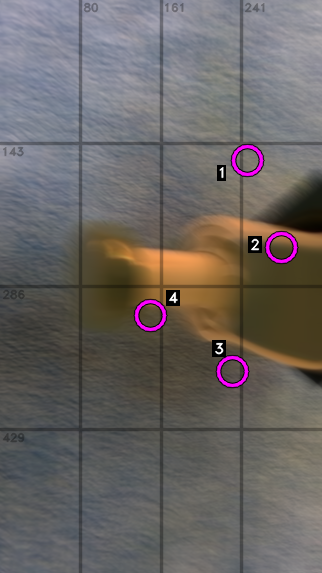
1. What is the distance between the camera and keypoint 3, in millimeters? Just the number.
118
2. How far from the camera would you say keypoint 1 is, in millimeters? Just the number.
117
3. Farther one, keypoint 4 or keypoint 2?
keypoint 4
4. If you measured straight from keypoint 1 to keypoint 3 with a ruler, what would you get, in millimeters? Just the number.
85
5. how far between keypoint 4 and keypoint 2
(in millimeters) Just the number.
55
